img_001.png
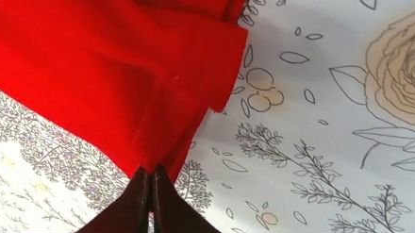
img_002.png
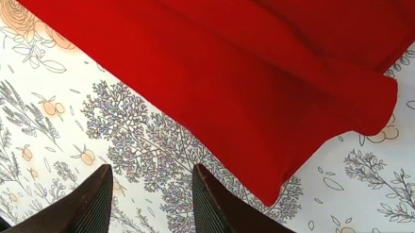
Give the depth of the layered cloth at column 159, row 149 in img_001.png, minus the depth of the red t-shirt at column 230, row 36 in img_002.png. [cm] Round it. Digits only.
-3
